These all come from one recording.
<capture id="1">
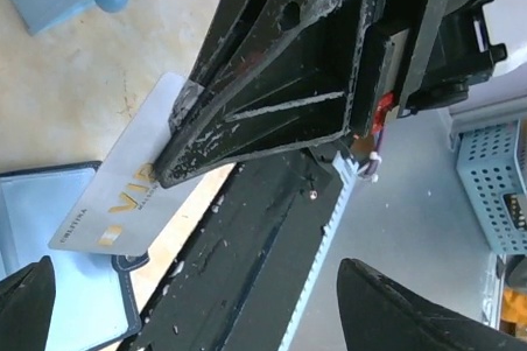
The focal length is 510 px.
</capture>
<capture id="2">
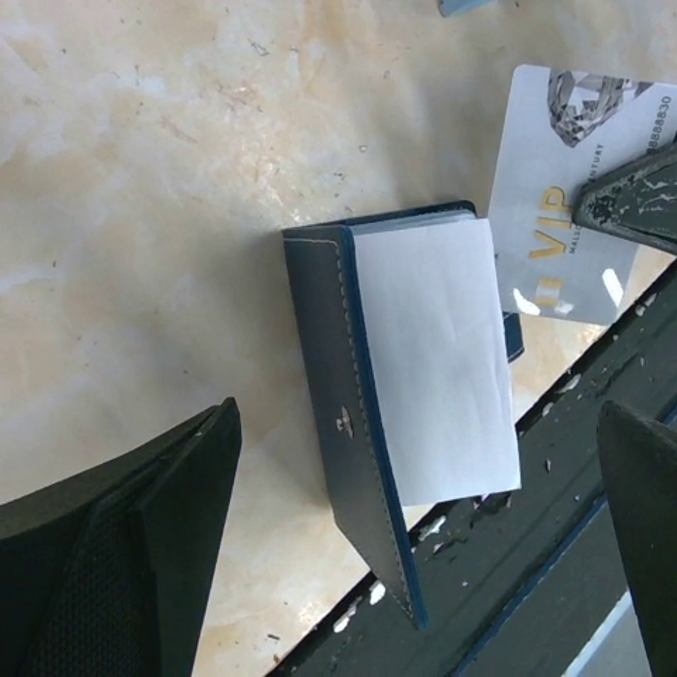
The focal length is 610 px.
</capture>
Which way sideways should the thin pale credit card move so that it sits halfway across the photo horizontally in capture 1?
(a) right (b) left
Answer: (a) right
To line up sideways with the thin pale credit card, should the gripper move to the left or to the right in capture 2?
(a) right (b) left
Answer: (a) right
